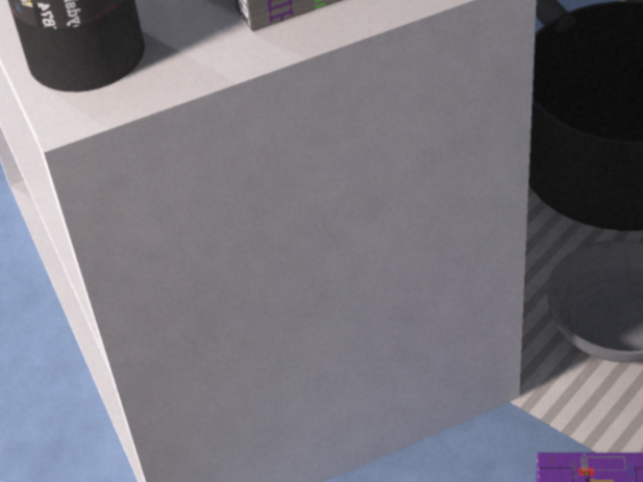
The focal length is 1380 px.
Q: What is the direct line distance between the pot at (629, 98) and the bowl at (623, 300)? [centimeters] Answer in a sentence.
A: The vector from the pot at (629, 98) to the bowl at (623, 300) has a length of 22.7cm.
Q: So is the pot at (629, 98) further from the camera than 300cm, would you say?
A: no
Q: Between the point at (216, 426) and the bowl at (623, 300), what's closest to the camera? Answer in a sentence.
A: Out of the point at (216, 426) and the bowl at (623, 300), closest to the camera is the point at (216, 426).
